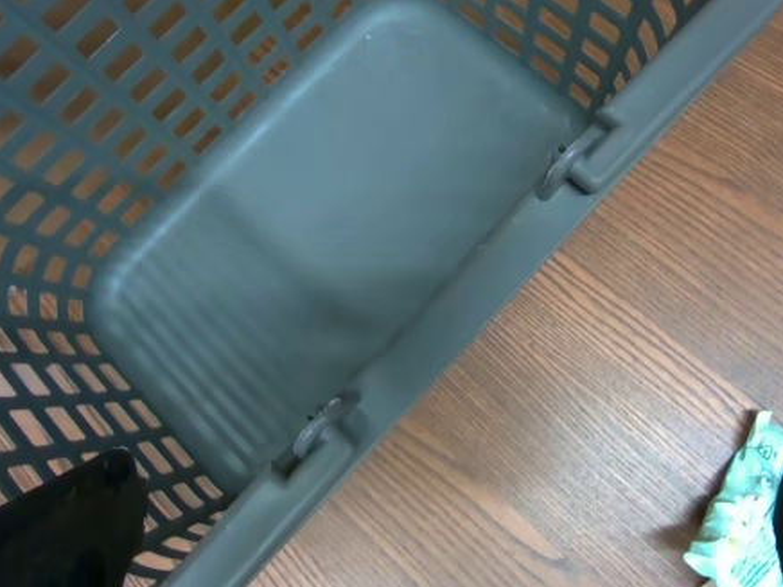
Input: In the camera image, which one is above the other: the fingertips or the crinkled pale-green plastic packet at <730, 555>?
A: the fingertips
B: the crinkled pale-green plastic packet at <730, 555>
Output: A
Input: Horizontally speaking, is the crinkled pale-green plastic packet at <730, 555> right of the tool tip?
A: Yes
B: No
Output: A
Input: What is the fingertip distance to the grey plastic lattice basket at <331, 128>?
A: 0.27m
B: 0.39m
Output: B
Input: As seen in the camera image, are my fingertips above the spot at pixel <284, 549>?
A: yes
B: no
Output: A
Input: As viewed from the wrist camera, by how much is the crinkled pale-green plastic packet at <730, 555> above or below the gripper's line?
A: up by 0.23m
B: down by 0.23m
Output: B
